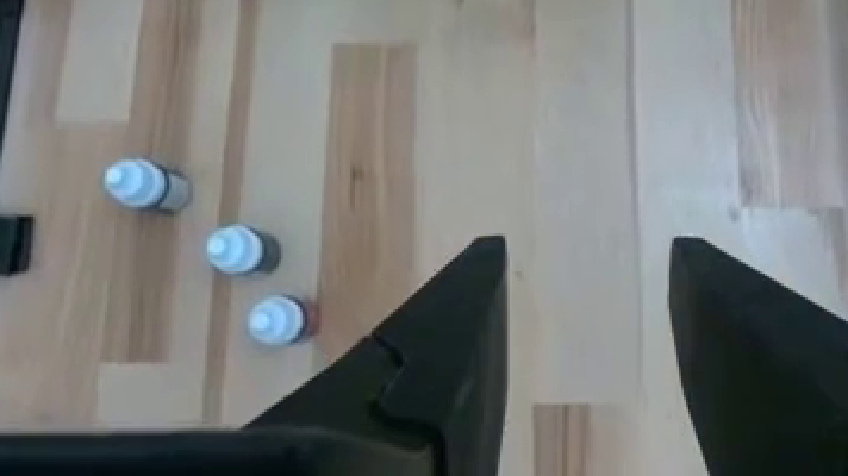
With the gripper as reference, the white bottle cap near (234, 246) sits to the left.
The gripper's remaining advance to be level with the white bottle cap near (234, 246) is 15.8 centimeters.
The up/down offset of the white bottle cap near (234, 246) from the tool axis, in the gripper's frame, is 8.4 centimeters down.
